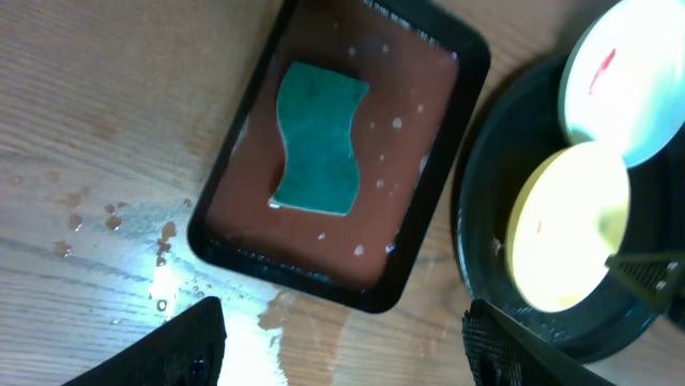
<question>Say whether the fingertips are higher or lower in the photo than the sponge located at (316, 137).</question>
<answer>lower</answer>
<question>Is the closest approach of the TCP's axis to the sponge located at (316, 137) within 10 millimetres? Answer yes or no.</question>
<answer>no</answer>
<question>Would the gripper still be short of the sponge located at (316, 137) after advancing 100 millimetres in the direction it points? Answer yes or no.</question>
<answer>yes</answer>
